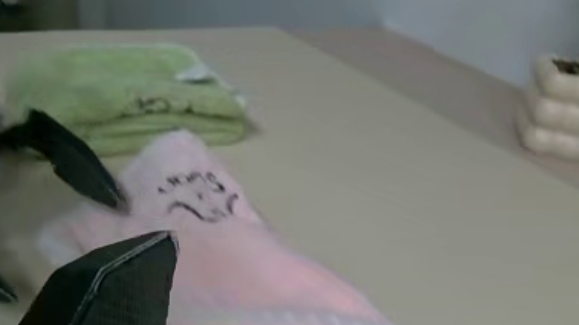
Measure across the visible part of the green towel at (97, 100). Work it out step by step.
Real span ≈ 17.0 cm
Endpoints: (8, 100), (242, 100)
Apparent span = 242 − 8 = 234 px
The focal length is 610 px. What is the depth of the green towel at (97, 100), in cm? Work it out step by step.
Depth = focal length × real span ÷ apparent span = 610 × 17.0 ÷ 234 = 44.3 cm
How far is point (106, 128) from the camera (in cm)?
43.2
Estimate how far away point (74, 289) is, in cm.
7.2
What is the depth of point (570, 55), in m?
0.710
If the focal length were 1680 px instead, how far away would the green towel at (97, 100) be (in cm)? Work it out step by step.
Depth = focal length × real span ÷ apparent span = 1680 × 17.0 ÷ 234 = 122.1 cm
